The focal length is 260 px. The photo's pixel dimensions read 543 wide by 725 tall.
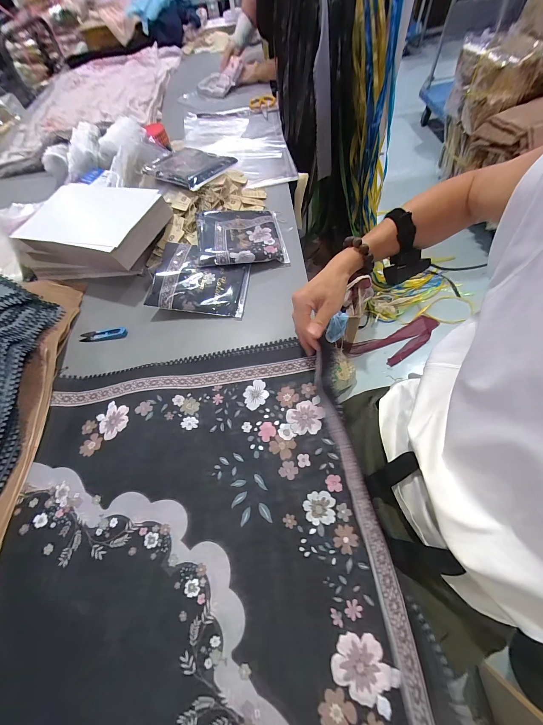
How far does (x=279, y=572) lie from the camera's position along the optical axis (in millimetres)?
326

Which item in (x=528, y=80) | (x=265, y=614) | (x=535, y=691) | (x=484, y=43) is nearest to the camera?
(x=265, y=614)

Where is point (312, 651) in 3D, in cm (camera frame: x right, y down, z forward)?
(4.6, 32.0, 29.1)

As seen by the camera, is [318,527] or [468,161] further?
[468,161]

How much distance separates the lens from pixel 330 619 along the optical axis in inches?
11.93

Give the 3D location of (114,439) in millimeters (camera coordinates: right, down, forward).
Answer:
(-245, 121, 410)

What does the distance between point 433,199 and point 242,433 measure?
0.451 metres

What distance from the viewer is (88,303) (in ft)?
1.961

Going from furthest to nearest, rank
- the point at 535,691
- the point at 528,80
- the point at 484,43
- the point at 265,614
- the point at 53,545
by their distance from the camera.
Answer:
the point at 484,43, the point at 528,80, the point at 535,691, the point at 53,545, the point at 265,614

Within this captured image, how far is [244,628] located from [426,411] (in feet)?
1.196

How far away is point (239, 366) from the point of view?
0.482m

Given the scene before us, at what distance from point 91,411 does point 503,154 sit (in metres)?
1.777

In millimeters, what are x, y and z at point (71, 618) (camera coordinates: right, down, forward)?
(-233, 298, 306)

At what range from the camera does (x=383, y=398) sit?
50.1cm

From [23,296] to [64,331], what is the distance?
0.294 ft

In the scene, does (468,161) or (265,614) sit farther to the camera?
(468,161)

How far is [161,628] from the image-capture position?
29.9 cm

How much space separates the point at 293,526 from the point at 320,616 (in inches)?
3.65

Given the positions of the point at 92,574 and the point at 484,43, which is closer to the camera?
the point at 92,574

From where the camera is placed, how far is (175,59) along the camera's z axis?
123.7cm

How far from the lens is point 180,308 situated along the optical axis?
0.535 metres

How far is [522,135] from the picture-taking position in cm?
105.8

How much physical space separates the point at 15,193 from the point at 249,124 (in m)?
0.912
